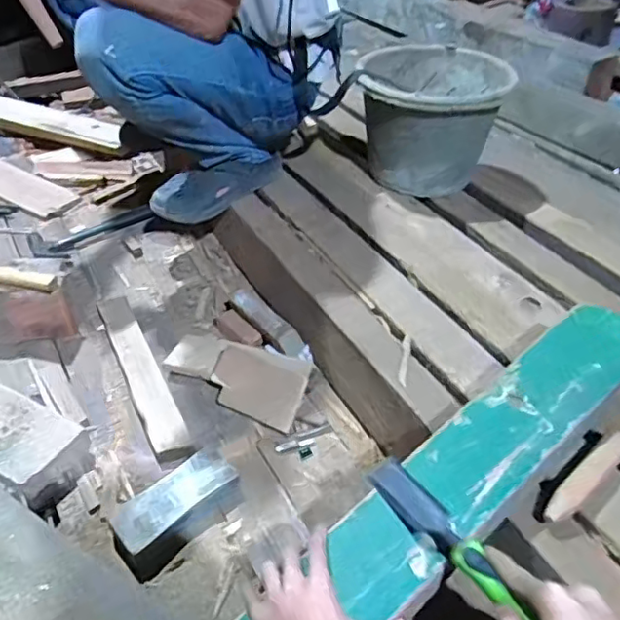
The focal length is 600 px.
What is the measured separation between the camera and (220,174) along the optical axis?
1141 millimetres

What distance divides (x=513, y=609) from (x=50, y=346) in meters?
0.85

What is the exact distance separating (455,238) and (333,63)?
395 millimetres

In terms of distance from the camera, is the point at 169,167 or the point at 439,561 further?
the point at 169,167

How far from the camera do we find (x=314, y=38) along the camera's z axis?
1028 millimetres

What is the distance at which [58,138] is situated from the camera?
160.8 cm

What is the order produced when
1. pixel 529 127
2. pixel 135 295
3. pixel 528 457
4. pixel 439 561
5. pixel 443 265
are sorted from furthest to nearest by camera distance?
pixel 529 127 → pixel 135 295 → pixel 443 265 → pixel 528 457 → pixel 439 561

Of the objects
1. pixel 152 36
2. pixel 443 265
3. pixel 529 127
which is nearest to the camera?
pixel 152 36

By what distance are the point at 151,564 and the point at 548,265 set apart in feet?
2.45

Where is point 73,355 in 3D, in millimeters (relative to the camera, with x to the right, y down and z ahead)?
(-411, 79, 1021)

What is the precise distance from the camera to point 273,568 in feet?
1.87

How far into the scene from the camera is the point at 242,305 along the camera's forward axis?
1.03m

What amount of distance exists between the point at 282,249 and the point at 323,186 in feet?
0.76

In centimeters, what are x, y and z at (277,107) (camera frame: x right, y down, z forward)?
(-5.8, -35.4, 104.3)

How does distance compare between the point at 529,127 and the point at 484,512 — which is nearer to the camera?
the point at 484,512

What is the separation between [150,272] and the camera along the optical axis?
1201 millimetres

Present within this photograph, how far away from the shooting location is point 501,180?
47.56 inches

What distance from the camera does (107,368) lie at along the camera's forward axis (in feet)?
3.26

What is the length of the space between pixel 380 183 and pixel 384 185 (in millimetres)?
21

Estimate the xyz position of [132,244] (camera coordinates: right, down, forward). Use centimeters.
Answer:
(-38.3, -14.2, 127.0)

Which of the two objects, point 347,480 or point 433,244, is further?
point 433,244

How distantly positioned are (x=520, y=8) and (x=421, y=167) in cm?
154.5

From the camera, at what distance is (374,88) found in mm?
1033
